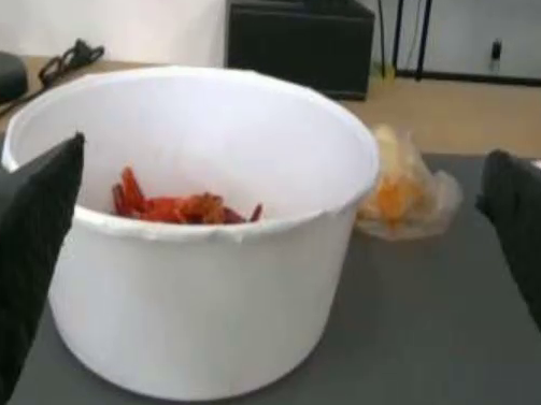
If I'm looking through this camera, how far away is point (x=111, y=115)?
approx. 39.8 cm
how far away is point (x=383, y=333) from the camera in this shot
approx. 35.3 cm
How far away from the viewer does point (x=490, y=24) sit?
approx. 300.9 cm
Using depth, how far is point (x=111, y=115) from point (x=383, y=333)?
approx. 23.5 cm
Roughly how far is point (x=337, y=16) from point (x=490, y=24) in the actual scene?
approx. 266.0 cm
